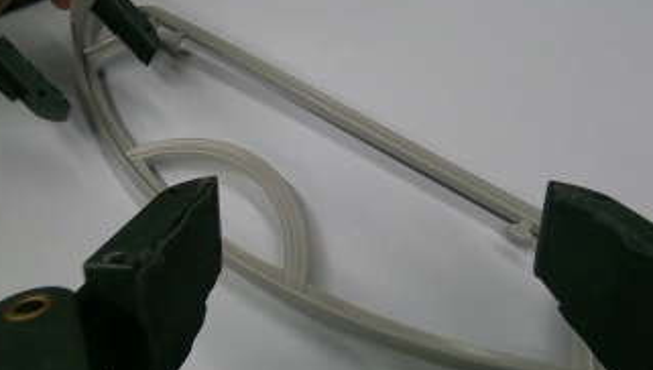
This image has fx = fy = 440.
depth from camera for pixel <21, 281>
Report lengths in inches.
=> It's 7.6 in away.
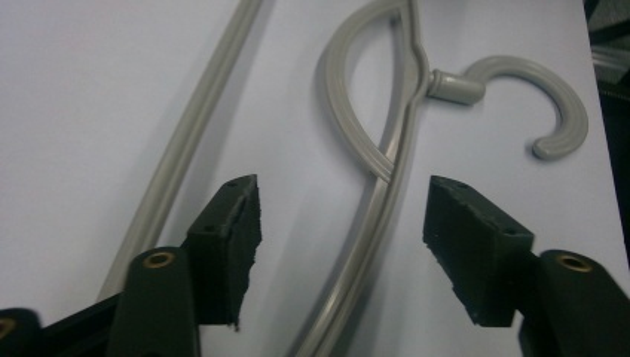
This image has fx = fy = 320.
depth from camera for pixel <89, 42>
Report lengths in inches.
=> It's 7.1 in away.
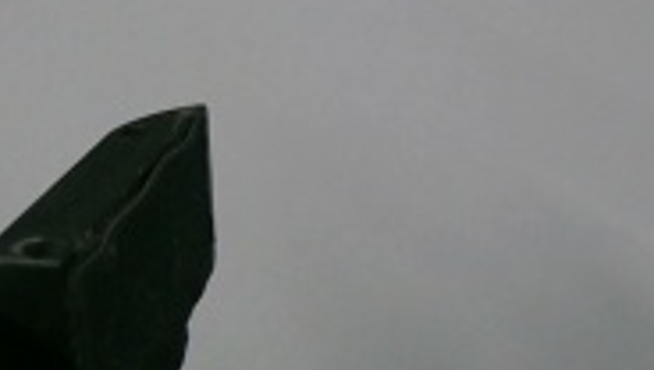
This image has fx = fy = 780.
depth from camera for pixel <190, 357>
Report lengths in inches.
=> It's 8.1 in away.
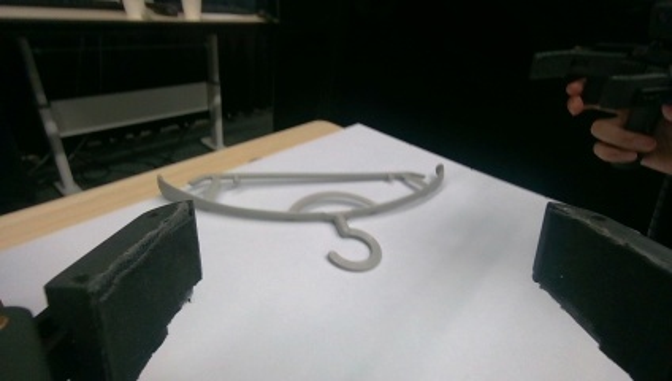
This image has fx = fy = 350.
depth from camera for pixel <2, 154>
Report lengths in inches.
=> It's 45.4 in away.
